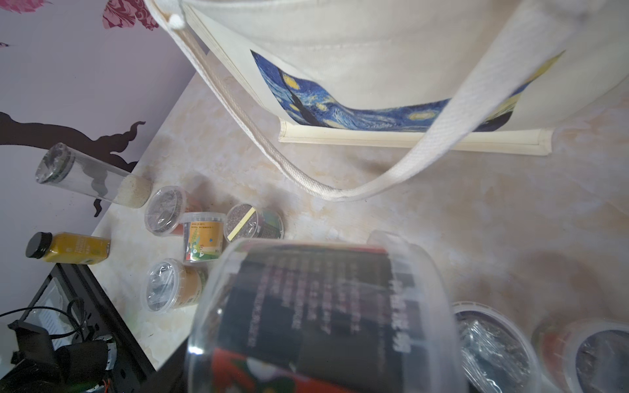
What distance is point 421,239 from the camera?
0.896 ft

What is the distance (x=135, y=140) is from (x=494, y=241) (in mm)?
777

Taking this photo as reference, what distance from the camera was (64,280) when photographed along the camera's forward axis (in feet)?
1.61

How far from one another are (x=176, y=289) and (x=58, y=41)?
523 millimetres

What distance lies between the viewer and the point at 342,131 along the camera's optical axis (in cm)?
37.0

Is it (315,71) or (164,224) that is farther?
(164,224)

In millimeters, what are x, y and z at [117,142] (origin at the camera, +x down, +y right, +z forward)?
(-115, -488, 563)

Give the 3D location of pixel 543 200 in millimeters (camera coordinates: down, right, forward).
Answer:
(10, 261, 244)

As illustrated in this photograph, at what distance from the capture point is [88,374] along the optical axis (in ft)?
1.04

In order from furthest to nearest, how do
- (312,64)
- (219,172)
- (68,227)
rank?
1. (68,227)
2. (219,172)
3. (312,64)

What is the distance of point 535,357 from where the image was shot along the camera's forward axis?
158mm

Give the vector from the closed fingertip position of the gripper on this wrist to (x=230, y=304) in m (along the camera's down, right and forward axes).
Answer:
(-0.020, -0.023, -0.032)

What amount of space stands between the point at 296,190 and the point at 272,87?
6.61 inches

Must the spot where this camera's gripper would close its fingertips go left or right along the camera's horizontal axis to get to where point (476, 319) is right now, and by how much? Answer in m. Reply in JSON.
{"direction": "right", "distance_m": 0.136}

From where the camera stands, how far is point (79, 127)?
0.50m

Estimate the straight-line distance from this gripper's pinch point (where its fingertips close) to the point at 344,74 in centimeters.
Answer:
13.8

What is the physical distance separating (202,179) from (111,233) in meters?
0.26

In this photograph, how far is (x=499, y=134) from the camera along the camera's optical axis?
0.28 metres

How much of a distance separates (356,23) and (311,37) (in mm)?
26

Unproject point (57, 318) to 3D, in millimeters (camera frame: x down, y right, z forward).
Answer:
(242, -513, 450)

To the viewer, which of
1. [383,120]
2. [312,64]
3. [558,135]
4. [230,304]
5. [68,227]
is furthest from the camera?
[68,227]

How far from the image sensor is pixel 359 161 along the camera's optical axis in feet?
1.12

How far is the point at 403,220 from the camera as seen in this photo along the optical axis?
28.9 centimetres

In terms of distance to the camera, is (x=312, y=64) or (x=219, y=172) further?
(x=219, y=172)

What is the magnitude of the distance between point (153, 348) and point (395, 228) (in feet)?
1.36

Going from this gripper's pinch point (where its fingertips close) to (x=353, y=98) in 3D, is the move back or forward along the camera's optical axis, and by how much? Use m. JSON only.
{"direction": "forward", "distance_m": 0.084}

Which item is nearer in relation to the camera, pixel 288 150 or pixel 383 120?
pixel 383 120
